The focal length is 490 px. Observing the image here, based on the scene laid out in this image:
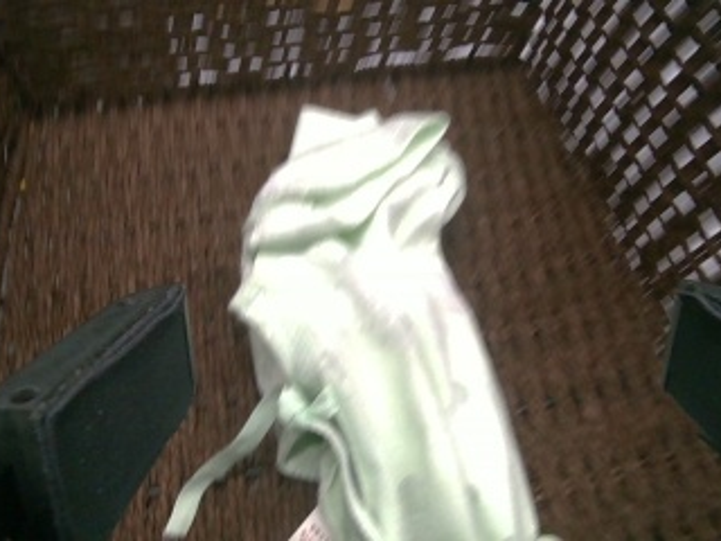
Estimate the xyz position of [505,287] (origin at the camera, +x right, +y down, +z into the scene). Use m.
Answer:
(0.060, 0.007, 0.199)

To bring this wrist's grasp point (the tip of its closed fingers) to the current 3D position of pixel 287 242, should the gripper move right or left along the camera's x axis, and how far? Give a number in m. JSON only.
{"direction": "left", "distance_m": 0.039}

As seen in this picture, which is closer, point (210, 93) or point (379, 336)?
point (379, 336)

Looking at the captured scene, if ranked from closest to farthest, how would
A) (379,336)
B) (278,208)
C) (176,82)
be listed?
(379,336), (278,208), (176,82)

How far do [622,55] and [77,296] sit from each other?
236 mm

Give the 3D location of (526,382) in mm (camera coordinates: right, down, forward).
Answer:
(62, 41, 180)

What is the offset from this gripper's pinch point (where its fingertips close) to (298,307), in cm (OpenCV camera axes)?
(-3.3, 0.4, 4.5)

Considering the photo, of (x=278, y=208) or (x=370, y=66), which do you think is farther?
(x=370, y=66)

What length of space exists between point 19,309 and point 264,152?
0.393 ft

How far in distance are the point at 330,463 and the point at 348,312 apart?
47 mm

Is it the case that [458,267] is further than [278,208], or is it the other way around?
[458,267]

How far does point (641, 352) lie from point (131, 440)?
0.18 metres

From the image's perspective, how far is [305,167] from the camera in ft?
0.59

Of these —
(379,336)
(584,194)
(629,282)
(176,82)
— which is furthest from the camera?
(176,82)

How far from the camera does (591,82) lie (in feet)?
0.69

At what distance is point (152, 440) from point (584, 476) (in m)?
0.15

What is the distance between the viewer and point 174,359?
80 mm

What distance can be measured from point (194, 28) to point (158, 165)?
0.07 meters

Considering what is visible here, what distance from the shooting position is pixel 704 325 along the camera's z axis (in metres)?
0.08

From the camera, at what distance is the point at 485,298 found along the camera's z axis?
196mm

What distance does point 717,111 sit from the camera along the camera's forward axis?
0.15 meters

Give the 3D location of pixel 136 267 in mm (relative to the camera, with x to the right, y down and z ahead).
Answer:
(-92, -1, 203)

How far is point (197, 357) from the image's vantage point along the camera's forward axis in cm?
18.4

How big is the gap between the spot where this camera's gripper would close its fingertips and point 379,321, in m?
0.04

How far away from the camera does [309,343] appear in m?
0.15

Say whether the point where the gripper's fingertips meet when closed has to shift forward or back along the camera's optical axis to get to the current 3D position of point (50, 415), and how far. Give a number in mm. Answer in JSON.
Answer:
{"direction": "back", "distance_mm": 62}

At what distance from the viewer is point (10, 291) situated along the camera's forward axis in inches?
7.75
